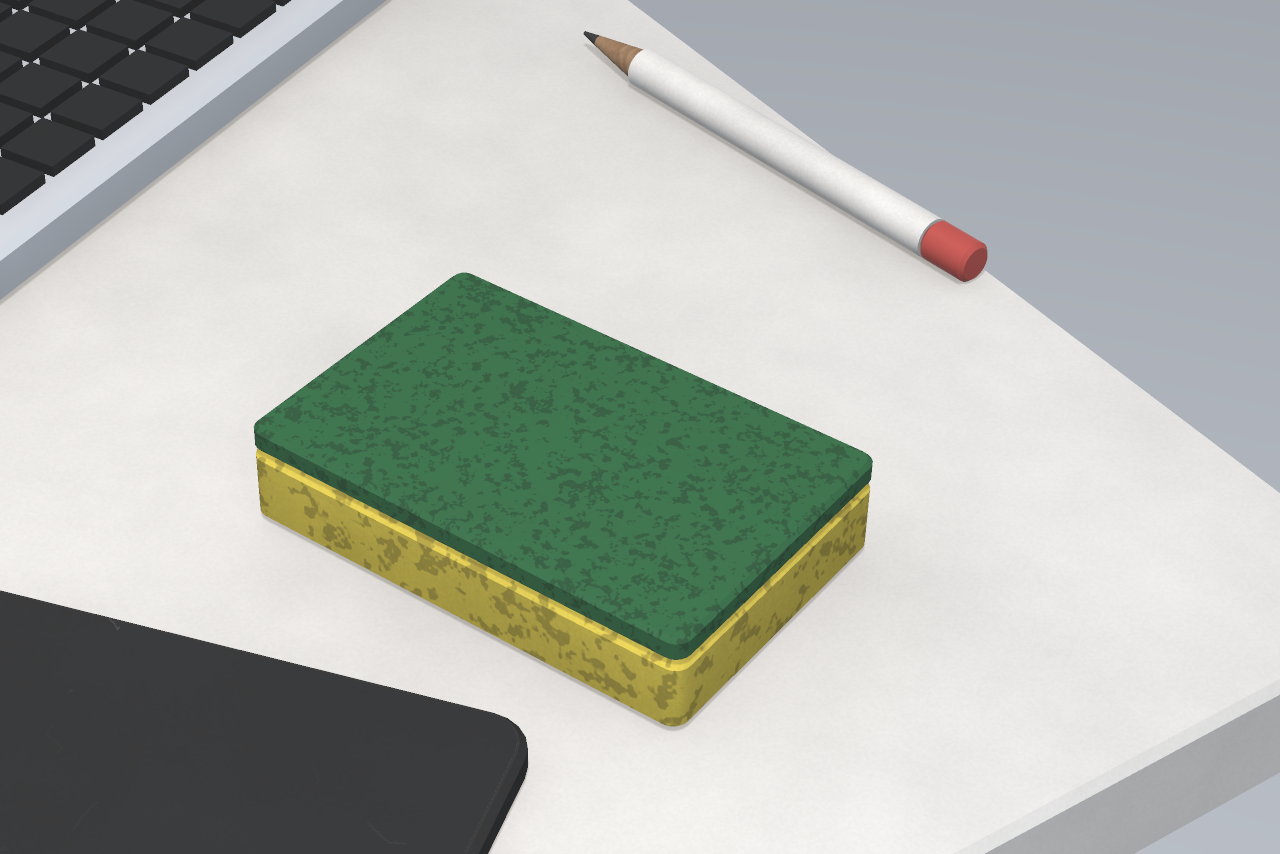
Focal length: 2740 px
The depth of the pen at column 799, row 160 is 68.1 cm.
The sponge at column 566, row 493 has a depth from the camera of 55.4 cm.
Checking the spot at column 370, row 6 against the spot at column 1264, row 22, the one with less depth is the spot at column 370, row 6.
As the crow flies, the spot at column 389, row 263 to the spot at column 228, row 565 is 11.3 cm.
Between the spot at column 181, row 412 and the spot at column 369, row 698, the object deeper in the scene is the spot at column 181, row 412.
The camera is separated from the spot at column 637, row 0 by 212.1 cm.
From the lens, the spot at column 228, row 565 is about 57.2 cm away.
